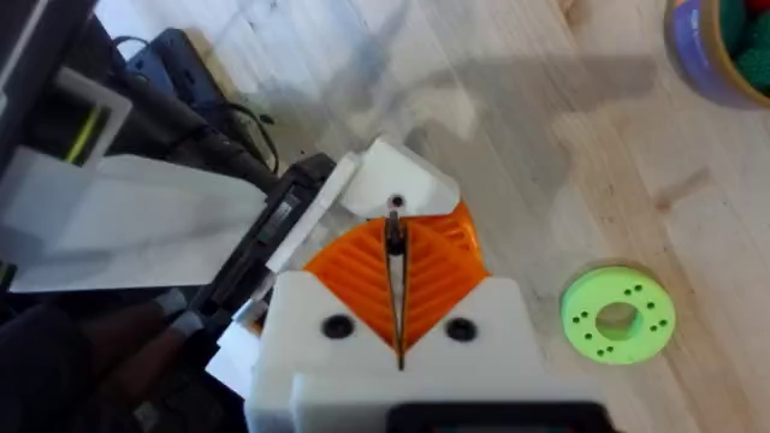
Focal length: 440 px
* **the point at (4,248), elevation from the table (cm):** 28.1
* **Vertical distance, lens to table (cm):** 38.5
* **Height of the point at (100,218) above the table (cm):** 25.5
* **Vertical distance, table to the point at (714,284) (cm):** 0.0
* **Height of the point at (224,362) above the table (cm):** 18.7
